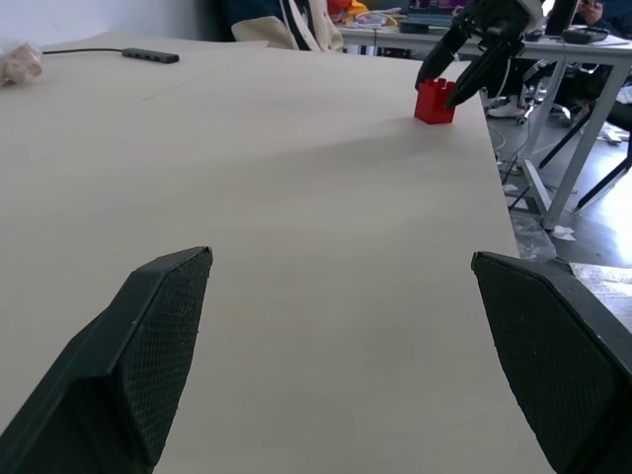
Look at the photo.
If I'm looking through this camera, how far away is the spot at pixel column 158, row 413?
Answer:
Around 69 mm.
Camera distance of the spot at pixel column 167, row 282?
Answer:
Its depth is about 74 mm.
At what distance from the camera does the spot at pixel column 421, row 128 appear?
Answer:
412 mm or so.
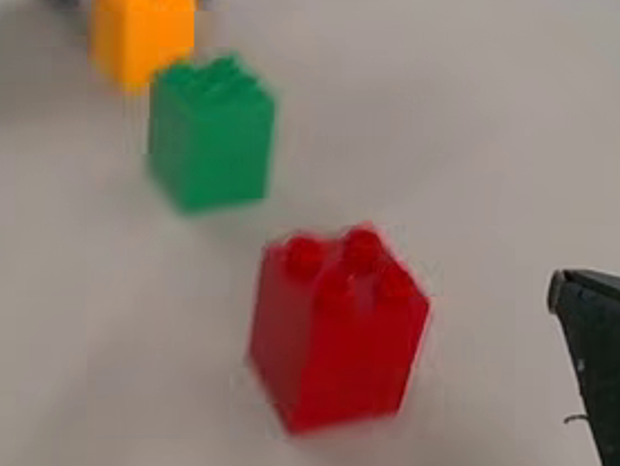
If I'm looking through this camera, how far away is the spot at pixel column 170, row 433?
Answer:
Around 212 mm.
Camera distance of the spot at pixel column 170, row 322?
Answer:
Its depth is about 246 mm.
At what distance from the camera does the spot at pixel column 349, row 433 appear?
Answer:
221 mm or so.
